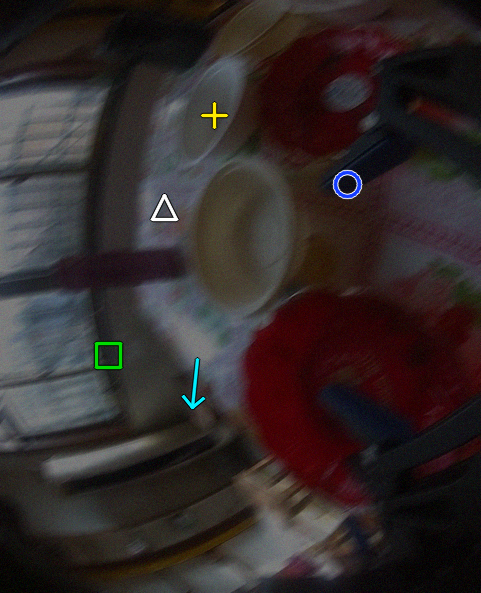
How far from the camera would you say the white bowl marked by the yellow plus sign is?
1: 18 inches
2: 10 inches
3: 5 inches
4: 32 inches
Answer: 2
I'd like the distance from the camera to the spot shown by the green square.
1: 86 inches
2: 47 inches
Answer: 2
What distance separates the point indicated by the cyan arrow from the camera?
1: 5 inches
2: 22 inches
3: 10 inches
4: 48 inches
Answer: 4
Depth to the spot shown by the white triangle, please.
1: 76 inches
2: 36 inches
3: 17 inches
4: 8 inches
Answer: 3
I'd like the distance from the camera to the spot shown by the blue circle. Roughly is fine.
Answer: 4 inches
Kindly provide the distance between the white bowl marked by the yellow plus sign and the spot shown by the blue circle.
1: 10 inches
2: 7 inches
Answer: 1
